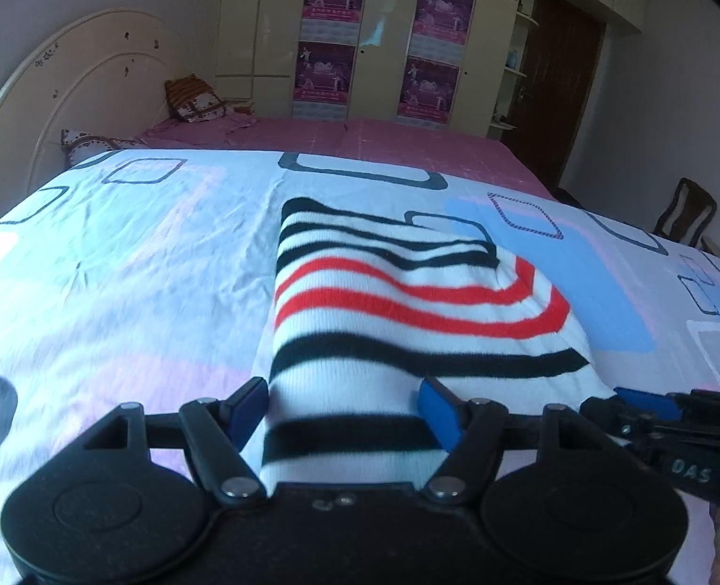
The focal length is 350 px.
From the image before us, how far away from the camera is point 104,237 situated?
10.58 inches

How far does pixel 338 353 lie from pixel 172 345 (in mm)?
118

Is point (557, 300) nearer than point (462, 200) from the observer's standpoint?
Yes

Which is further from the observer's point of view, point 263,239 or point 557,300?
point 263,239

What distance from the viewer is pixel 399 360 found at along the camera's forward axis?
0.528 feet

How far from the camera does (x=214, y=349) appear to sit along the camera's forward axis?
8.07 inches

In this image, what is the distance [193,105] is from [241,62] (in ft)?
2.67

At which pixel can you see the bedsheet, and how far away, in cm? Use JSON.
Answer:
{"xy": [118, 276], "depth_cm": 23.4}

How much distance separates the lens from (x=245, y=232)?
31.3cm

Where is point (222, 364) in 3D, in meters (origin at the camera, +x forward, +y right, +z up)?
(0.199, -0.084, -0.043)

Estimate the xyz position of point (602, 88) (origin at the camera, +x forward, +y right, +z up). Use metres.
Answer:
(2.329, 2.342, 1.972)

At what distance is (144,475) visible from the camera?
53 mm

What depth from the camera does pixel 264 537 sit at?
0.148 feet

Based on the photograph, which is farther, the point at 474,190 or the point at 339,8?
the point at 339,8

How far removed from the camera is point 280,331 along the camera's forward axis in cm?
17.3

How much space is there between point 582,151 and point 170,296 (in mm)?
3770

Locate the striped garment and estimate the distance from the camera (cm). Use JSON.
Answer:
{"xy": [401, 313], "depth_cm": 19.3}

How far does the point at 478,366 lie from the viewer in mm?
173

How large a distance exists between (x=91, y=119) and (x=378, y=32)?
1853 millimetres
